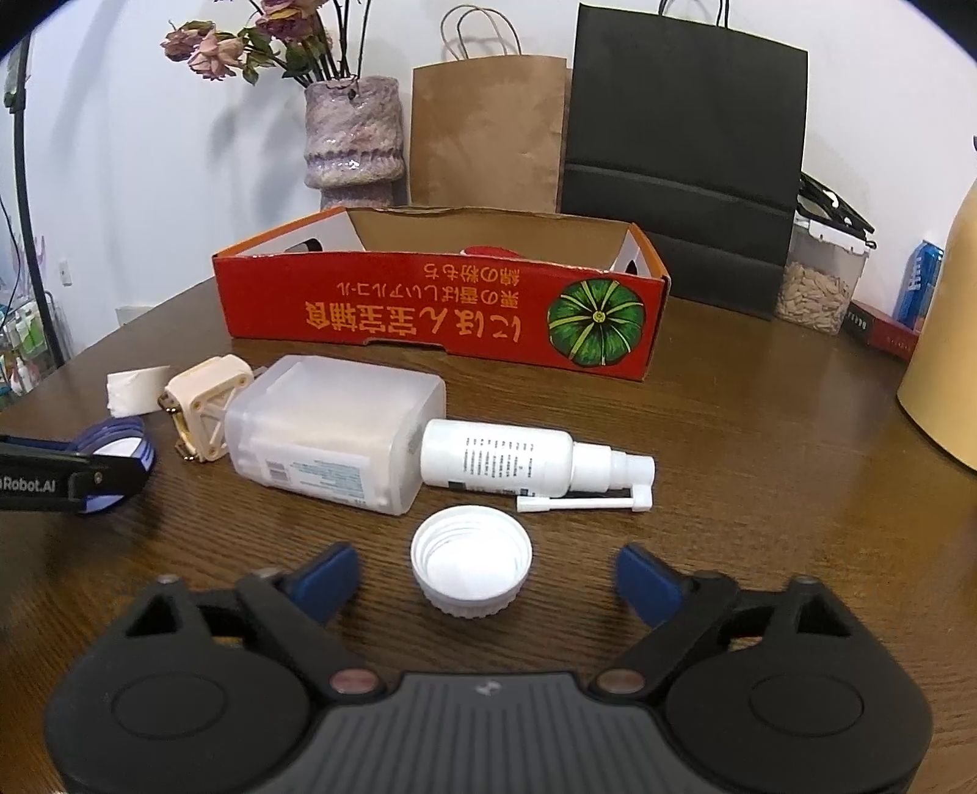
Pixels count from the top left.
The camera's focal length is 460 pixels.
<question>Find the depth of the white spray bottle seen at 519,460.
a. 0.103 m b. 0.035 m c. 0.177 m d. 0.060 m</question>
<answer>c. 0.177 m</answer>
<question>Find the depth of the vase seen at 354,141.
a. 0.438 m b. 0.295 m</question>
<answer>a. 0.438 m</answer>
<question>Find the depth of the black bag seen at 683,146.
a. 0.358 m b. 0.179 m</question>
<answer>a. 0.358 m</answer>
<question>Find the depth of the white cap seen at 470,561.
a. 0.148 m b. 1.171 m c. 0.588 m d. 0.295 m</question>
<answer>a. 0.148 m</answer>
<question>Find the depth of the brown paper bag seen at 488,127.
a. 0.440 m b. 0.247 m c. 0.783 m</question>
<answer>a. 0.440 m</answer>
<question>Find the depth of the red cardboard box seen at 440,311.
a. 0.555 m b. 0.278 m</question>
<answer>b. 0.278 m</answer>
